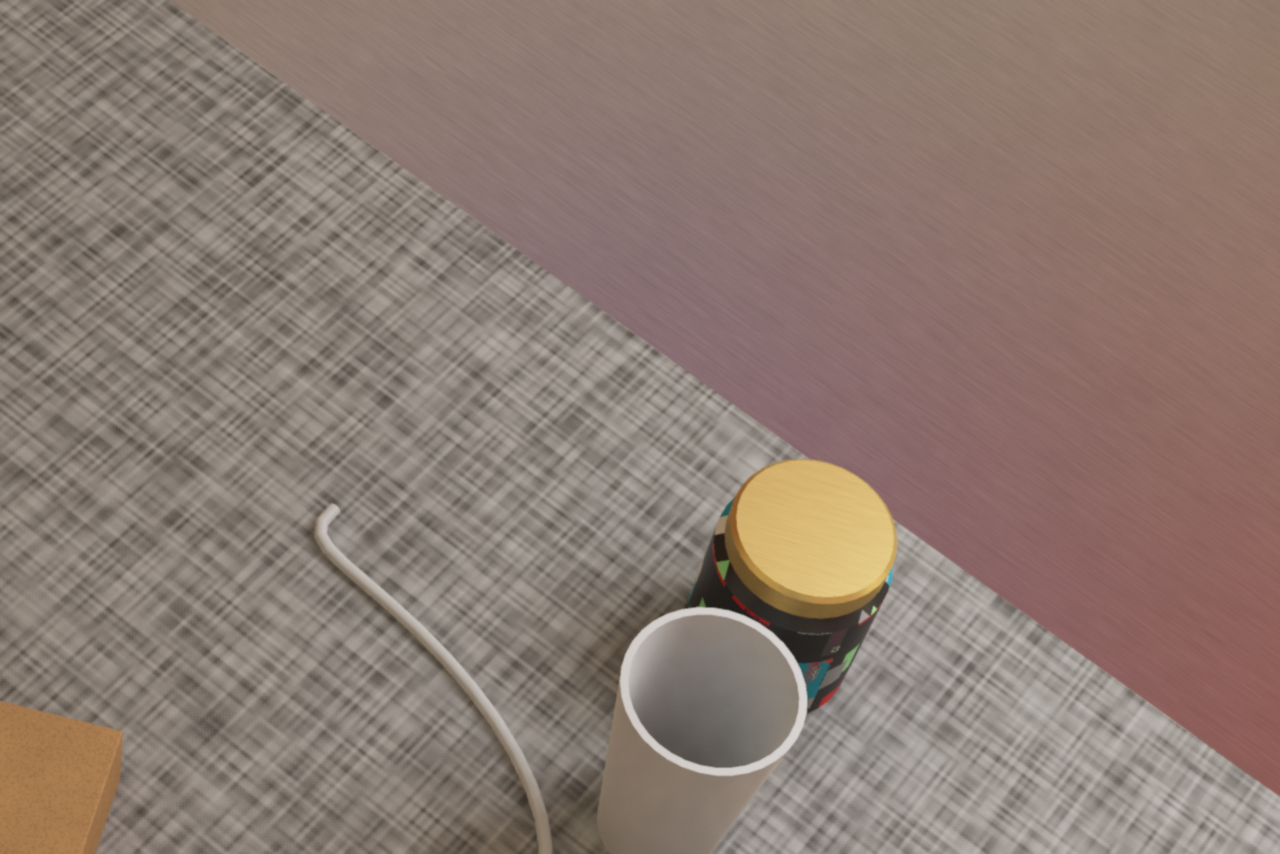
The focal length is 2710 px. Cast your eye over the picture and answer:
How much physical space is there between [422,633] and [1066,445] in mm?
1326

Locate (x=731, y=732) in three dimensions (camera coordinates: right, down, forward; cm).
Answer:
(3.6, 12.0, 106.7)

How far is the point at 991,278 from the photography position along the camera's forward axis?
245.2cm

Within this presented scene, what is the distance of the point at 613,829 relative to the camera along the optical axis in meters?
1.064

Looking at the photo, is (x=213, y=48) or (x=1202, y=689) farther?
(x=1202, y=689)

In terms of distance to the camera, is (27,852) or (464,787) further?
(464,787)

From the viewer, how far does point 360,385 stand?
1189 mm

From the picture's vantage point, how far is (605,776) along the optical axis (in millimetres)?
1056

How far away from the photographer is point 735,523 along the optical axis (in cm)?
106.6

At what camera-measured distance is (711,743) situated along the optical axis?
42.50 inches

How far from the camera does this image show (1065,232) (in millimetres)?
2501

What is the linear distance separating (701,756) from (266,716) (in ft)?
0.576

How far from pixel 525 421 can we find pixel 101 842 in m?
0.271

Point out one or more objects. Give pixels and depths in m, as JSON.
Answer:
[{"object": "jar", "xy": [803, 564], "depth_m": 1.061}]

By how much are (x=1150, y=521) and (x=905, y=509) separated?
0.219 m

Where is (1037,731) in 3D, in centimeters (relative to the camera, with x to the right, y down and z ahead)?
(16.9, 13.0, 115.3)

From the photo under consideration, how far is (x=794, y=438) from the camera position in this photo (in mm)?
2309

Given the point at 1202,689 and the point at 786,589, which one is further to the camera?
the point at 1202,689
